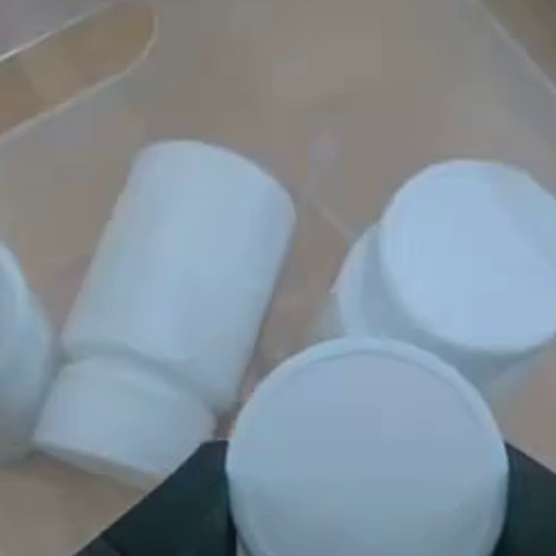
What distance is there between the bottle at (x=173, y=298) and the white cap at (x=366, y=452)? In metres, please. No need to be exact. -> 0.07 metres
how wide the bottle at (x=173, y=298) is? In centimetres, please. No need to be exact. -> 4 centimetres
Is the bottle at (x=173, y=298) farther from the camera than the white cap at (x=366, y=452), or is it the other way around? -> the bottle
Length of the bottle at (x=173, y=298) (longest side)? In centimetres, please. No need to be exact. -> 7 centimetres
